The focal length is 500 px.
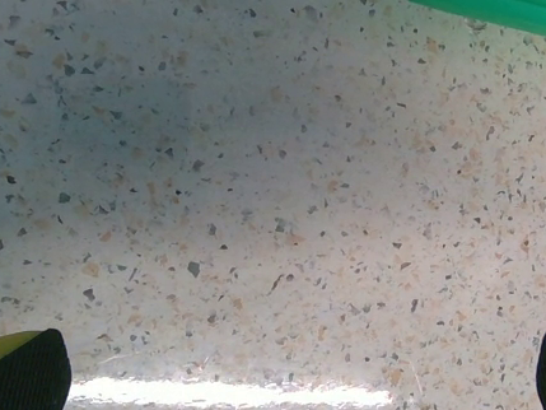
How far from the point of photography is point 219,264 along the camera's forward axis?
0.467 ft

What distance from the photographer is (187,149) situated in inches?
5.32

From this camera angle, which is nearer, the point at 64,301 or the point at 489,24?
the point at 64,301

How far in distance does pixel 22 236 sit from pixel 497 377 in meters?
0.161

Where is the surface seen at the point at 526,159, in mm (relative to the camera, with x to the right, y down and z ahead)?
(87, -16, 165)

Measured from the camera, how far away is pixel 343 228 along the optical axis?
15.1cm

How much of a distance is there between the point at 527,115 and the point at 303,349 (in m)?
0.108

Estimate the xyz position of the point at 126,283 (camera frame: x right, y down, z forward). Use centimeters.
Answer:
(-3.9, 2.1, 13.7)

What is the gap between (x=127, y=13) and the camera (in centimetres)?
12.6

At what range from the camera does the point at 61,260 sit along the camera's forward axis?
131mm

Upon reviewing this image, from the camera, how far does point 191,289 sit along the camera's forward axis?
0.464 feet

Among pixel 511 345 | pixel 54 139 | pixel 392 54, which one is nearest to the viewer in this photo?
pixel 54 139

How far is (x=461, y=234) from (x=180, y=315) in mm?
93

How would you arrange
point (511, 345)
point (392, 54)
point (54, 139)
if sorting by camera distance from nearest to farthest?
point (54, 139), point (392, 54), point (511, 345)

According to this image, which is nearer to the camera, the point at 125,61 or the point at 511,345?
the point at 125,61

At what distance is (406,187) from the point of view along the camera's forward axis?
0.507 ft

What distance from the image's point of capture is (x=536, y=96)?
0.534ft

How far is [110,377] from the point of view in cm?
13.9

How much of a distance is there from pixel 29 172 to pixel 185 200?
3.9cm

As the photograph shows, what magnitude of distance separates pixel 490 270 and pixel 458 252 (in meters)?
0.015

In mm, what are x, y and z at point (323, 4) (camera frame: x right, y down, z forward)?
(15, -58, 138)
